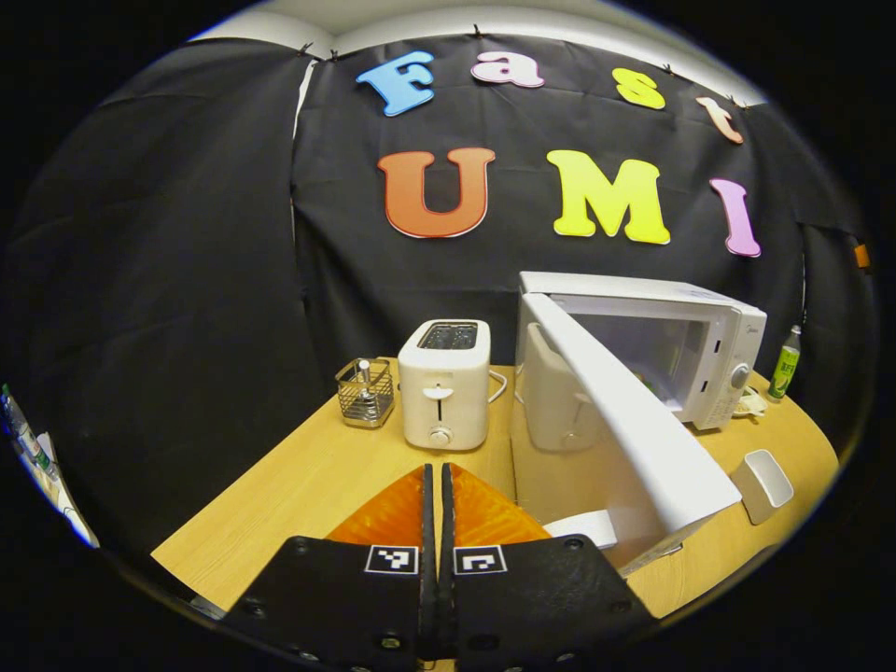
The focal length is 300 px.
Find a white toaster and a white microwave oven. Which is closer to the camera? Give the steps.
White toaster: pixel (444, 351), depth: about 39.4 cm
White microwave oven: pixel (636, 346), depth: about 50.8 cm
Comparison: 39.4 < 50.8
Answer: white toaster
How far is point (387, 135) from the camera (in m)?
0.648
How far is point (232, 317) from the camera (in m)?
0.598
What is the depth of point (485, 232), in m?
0.718
